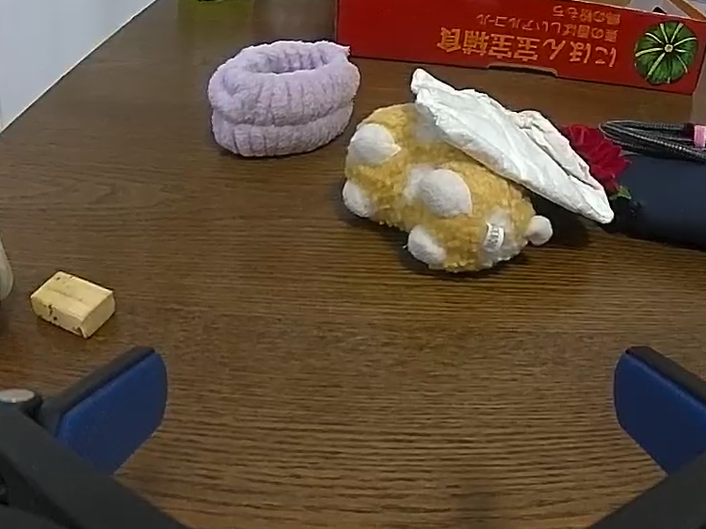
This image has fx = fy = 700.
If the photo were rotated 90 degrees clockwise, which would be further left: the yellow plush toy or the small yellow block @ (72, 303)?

The small yellow block.

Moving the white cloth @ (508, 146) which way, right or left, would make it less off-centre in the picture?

Left.

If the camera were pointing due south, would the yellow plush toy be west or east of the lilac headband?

West.

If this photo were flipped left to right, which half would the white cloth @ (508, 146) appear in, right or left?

Left.

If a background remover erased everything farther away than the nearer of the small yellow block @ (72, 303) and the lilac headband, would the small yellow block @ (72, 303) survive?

Yes.

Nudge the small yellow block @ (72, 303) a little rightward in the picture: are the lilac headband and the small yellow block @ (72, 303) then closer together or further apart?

Closer together.

